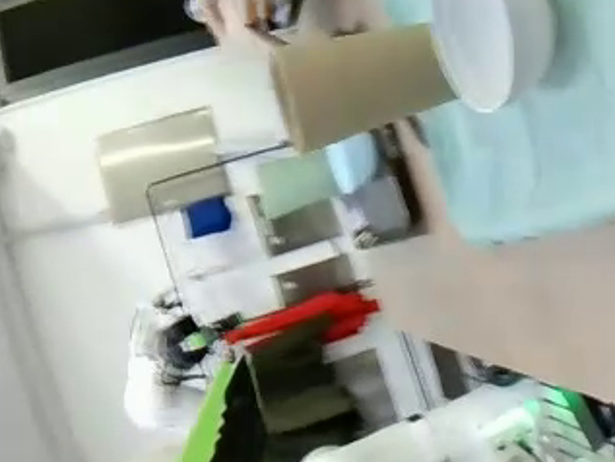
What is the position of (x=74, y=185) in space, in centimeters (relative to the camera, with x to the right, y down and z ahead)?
(-162.2, -29.0, 470.6)

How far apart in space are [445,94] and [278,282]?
4282 mm

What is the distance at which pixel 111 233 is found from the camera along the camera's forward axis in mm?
4710

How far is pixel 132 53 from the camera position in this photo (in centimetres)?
476.7

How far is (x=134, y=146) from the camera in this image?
186.60 inches

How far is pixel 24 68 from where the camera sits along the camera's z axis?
4724 mm

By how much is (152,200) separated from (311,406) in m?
1.725

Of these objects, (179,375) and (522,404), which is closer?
(522,404)

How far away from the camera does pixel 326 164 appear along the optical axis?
3.516ft

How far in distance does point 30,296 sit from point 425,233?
4.323 m

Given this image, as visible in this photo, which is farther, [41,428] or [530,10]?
[41,428]

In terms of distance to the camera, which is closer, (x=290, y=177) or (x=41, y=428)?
(x=290, y=177)

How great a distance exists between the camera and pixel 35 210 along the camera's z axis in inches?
184.22

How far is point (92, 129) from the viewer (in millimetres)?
4727

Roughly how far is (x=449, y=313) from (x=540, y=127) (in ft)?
1.500

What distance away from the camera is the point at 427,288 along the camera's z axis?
3.115 feet

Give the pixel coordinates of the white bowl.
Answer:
(487, 22)

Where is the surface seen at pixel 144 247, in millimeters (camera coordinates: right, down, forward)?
(-1114, 121, 4721)
